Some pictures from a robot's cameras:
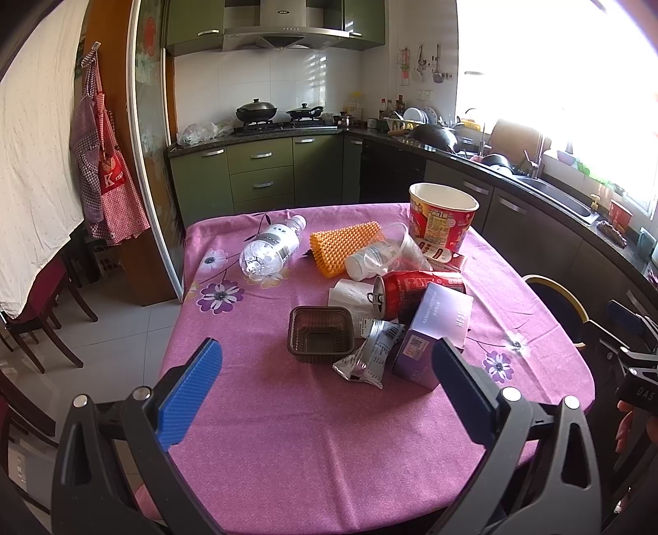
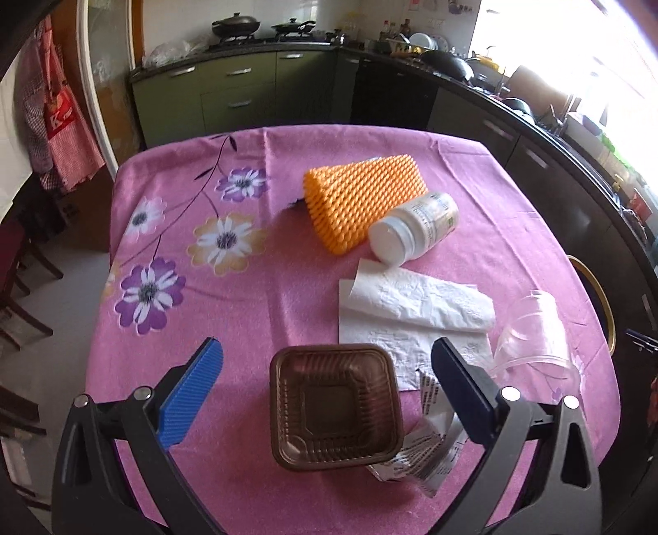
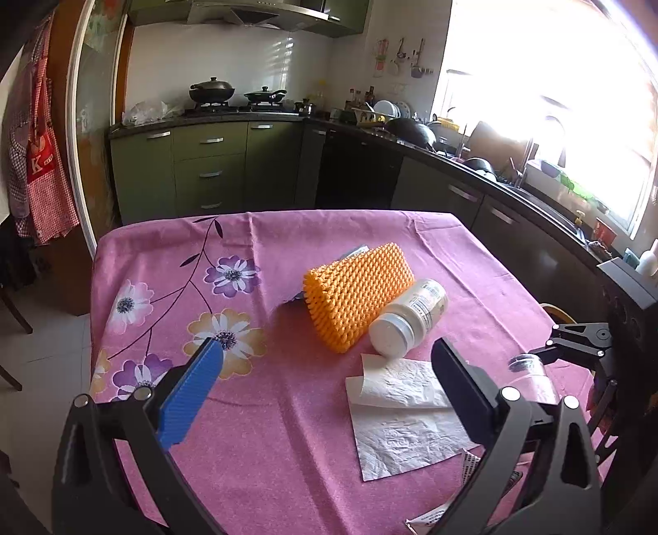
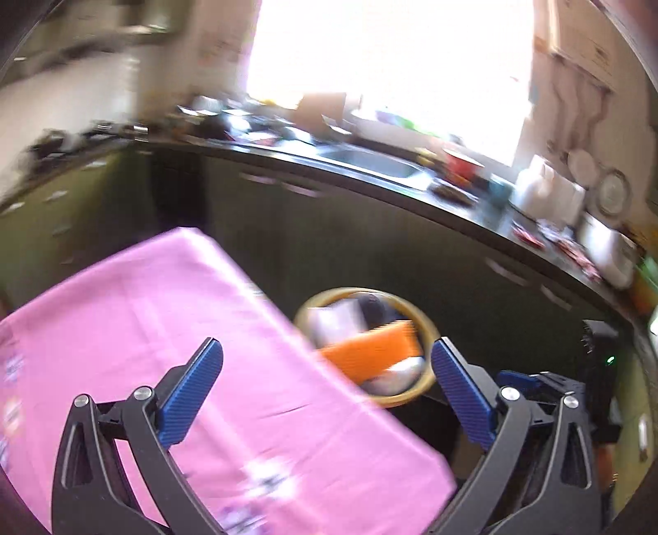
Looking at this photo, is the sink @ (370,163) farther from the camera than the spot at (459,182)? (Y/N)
Y
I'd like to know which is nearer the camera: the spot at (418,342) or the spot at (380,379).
the spot at (380,379)
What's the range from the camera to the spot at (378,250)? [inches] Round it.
27 inches
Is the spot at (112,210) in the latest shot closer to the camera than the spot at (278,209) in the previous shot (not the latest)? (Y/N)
Y
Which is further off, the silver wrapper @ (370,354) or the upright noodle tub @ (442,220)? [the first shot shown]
the upright noodle tub
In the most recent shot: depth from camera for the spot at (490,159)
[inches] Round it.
33 inches
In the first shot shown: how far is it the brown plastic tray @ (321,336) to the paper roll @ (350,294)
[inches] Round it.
3 inches
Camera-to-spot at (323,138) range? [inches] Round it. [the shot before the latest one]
54 inches
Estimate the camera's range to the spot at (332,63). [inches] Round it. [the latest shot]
38 inches
